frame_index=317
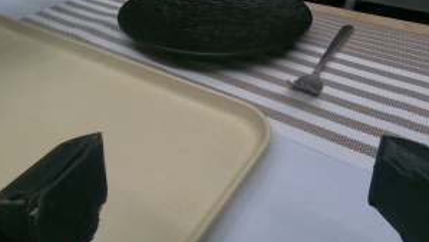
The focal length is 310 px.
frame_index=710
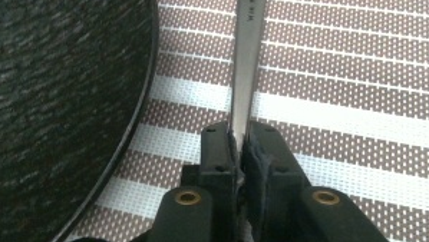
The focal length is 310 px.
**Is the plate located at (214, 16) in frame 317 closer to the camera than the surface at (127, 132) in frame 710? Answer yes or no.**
no

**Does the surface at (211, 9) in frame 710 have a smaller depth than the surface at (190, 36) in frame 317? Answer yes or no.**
yes

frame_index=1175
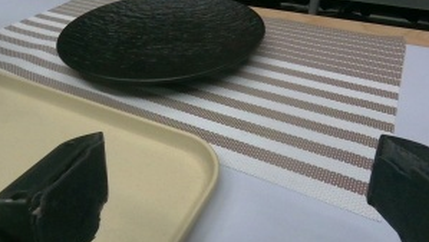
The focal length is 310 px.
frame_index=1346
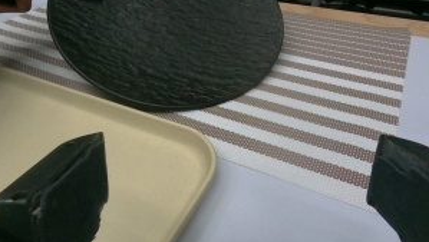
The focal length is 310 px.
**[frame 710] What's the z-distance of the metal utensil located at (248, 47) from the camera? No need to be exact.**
approx. 122 mm

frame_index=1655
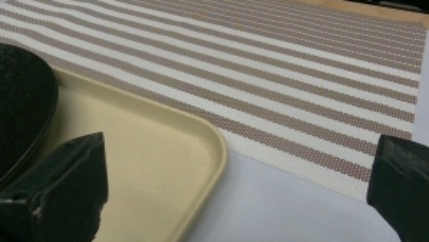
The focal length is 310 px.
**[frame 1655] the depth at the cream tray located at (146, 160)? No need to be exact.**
approx. 186 mm

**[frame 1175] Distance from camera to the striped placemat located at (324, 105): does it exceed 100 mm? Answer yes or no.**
yes

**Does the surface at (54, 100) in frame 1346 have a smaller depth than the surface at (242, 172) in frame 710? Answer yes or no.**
no

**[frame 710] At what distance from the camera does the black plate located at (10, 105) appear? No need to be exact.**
approx. 116 mm

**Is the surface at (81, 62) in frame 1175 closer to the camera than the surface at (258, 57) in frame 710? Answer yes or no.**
no

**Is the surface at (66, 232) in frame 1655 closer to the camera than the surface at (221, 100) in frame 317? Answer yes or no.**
yes

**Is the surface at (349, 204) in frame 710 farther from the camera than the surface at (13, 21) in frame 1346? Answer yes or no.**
no

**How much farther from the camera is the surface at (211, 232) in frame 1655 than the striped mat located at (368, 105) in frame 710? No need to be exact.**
34 mm

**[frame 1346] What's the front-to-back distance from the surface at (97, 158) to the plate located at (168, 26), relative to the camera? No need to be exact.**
approx. 206 mm

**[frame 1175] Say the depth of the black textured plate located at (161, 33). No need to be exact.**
approx. 344 mm

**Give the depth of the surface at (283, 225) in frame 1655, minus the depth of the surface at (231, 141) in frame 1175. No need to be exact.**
-66 mm

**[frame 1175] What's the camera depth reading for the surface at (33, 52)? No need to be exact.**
approx. 338 mm

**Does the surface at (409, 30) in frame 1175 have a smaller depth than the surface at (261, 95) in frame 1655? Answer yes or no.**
no

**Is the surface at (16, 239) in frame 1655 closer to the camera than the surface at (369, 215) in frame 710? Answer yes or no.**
yes

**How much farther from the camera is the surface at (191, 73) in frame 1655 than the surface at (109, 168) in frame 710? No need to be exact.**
170 mm

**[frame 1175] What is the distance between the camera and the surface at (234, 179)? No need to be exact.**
approx. 196 mm

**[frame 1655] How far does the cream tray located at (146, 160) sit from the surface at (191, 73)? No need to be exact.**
approx. 100 mm

